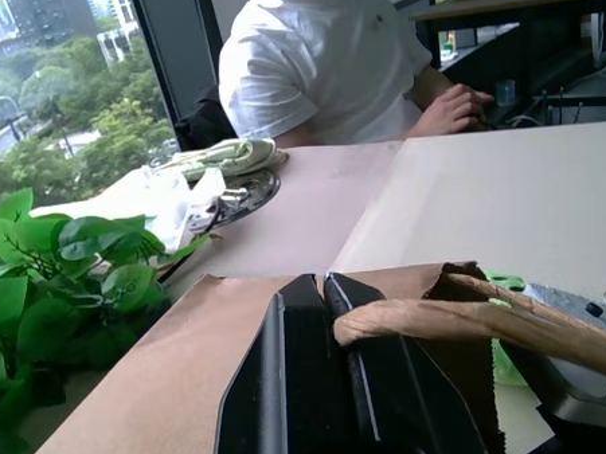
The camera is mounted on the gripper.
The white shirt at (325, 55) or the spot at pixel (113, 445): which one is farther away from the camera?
the white shirt at (325, 55)
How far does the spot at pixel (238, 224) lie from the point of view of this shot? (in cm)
60.9 cm
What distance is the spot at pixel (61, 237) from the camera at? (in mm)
438 mm
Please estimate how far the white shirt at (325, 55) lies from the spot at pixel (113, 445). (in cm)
87.8 cm
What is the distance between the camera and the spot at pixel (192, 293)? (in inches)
8.8 in
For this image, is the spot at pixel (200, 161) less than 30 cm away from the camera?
nope
